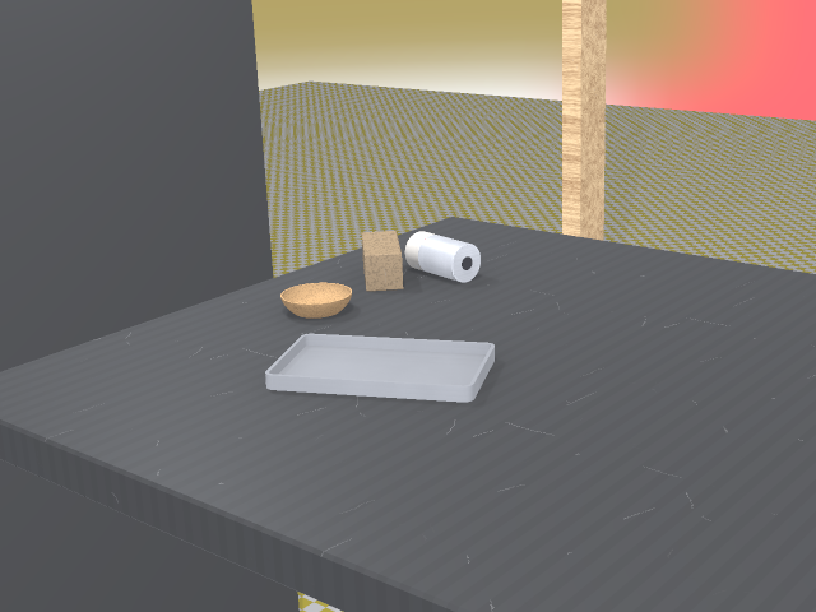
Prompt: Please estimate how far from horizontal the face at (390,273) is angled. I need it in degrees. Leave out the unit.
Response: 90

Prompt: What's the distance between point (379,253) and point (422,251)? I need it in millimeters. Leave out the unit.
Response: 48

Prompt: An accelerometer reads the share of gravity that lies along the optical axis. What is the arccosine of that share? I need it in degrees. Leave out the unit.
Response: 72

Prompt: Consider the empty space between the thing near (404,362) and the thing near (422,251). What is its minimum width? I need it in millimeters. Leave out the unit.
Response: 157

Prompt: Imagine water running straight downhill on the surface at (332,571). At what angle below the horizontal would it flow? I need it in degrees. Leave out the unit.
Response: 90

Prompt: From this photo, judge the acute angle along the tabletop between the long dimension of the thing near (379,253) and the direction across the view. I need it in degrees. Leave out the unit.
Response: 86

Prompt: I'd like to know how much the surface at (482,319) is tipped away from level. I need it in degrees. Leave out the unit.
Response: 0

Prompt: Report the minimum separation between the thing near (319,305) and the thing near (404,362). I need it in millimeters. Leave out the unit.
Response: 56

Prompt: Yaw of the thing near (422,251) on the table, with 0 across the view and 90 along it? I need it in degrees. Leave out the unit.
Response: 50

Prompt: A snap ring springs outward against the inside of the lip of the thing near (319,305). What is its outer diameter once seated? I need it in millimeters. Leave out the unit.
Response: 54

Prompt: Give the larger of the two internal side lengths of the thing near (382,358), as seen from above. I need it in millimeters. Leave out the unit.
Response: 136

